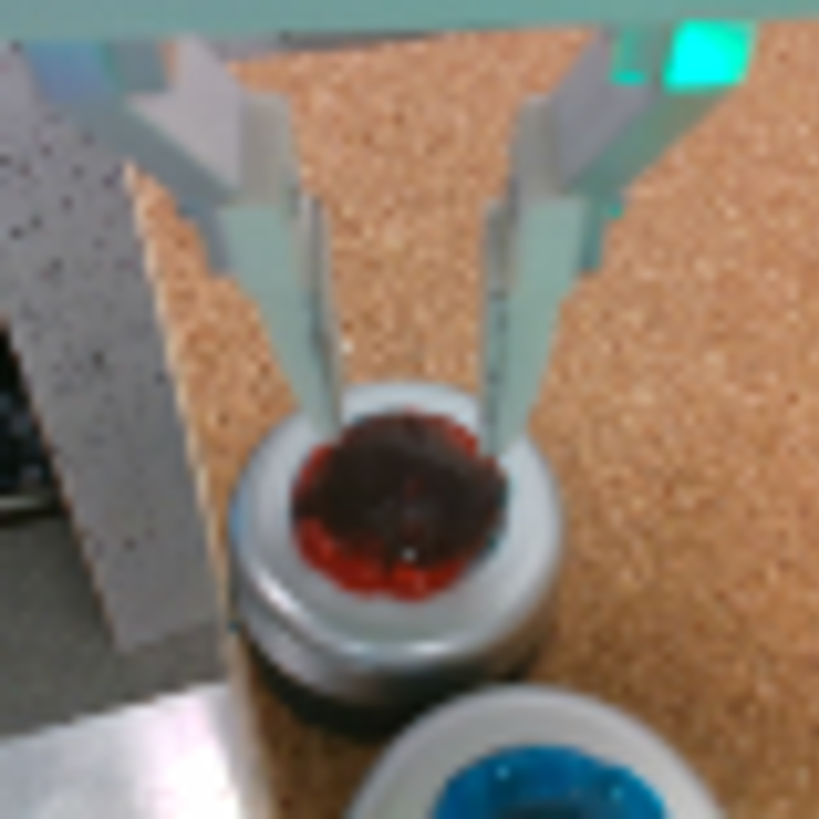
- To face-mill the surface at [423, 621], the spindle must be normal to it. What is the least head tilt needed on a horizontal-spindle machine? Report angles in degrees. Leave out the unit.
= 67
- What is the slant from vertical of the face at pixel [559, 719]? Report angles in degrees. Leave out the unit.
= 81
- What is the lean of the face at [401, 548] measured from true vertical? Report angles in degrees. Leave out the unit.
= 82
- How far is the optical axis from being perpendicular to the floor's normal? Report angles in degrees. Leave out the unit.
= 51
